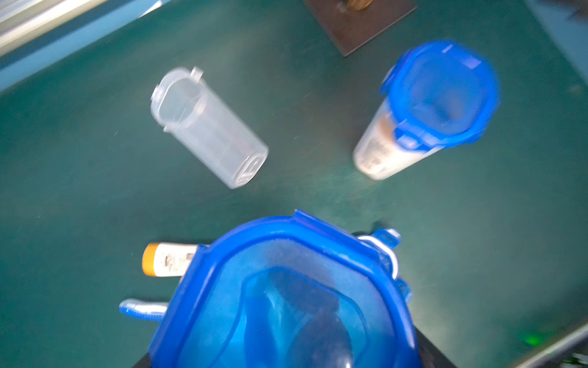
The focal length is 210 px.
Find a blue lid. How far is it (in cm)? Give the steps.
Pixel: (439, 87)
Edge pixels: (426, 43), (457, 145)
Size in the image = √((457 − 426)² + (145 − 43)²) = 107 px
True size ≈ 8.2 cm
Distance from the camera = focal length × true size ÷ size in the image = 210 × 8.2 ÷ 107 = 16.1 cm
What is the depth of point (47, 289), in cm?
30.6
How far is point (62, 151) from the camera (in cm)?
32.7
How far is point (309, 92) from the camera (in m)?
0.323
